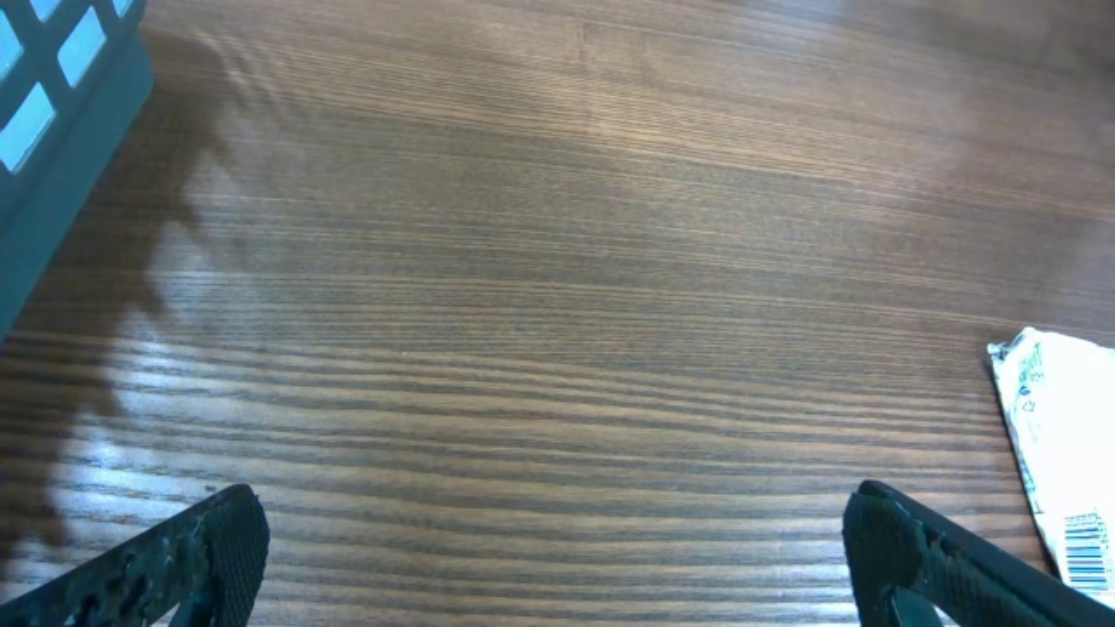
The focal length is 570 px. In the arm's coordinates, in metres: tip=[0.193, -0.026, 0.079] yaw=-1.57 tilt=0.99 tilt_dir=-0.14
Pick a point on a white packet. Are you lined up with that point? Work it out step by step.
White packet: at (1054, 371)
Spot straight below the gripper: (489, 572)
Gap right in the picture ~ 0.236 m
Gap up in the picture ~ 0.085 m
Picture right, in the arm's axes = (cos(yaw), sin(yaw)) = (cos(-1.57), sin(-1.57)) = (0.001, -1.000)
Picture up, in the arm's axes = (-sin(yaw), cos(yaw)) = (1.000, 0.001)
Move = gap right * picture right + gap up * picture up = 0.236 * (0.001, -1.000) + 0.085 * (1.000, 0.001) = (0.085, -0.236) m
Goal = tip + move = (0.193, -0.026) + (0.085, -0.236) = (0.278, -0.262) m
Length of the move = sqrt(0.085**2 + (-0.236)**2) = 0.251 m
Lined up (within 0.02 m)? 0.251 >= 0.02, so no
